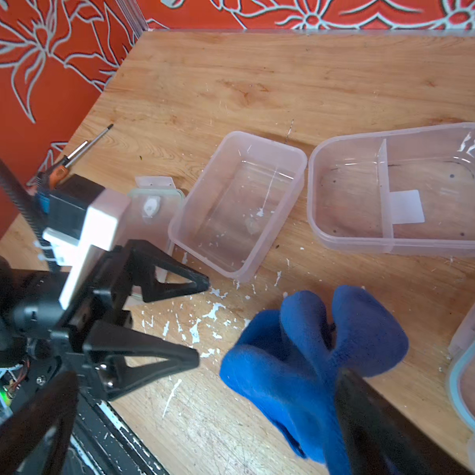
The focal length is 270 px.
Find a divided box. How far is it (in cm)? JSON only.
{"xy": [419, 189], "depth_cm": 35.2}
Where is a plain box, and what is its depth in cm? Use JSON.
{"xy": [239, 205], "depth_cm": 44.4}
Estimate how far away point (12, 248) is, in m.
0.624
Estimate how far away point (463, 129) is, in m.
0.314
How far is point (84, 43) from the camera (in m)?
0.696
